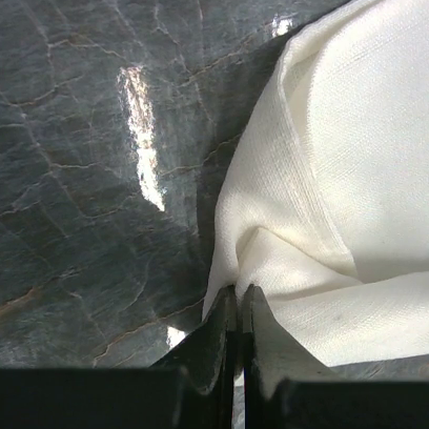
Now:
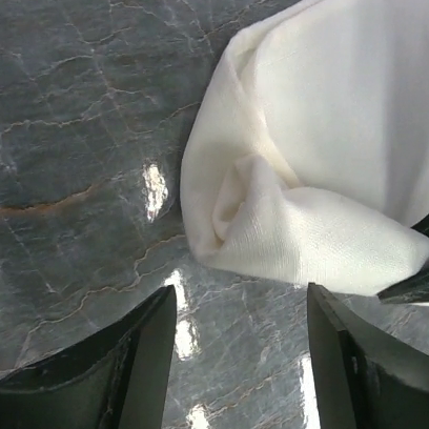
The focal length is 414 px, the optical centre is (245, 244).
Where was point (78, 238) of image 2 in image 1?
[18, 348]
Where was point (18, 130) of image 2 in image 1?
out of view
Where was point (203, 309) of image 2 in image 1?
hidden
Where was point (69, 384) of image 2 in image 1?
on the gripper
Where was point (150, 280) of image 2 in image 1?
hidden
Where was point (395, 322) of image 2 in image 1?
[384, 361]
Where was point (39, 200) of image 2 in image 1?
out of view
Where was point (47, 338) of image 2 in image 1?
out of view
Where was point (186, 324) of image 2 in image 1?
hidden
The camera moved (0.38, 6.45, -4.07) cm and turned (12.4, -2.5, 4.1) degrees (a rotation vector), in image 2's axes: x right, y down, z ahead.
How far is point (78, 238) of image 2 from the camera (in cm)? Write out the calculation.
Same point in image 1: (18, 348)
Lens distortion: small
Without the rotation = (18, 348) rotated by (-12.4, 2.5, -4.1) degrees = (34, 464)
Shift in y = 464 − 238 = 226 px
Pixels from centre = 464 − 244 = 220 px
Depth = (focal length × move down − pixels from centre × move ahead) / shift = (414 × 6.45 − 220 × (-4.07)) / 226 = (2670.3 − (-895.4)) / 226 = 3565.7 / 226 = 15.8 cm
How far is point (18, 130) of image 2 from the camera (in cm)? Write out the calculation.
Same point in image 1: out of view, so can't triangulate
Estimated depth ≈ 14.0 cm
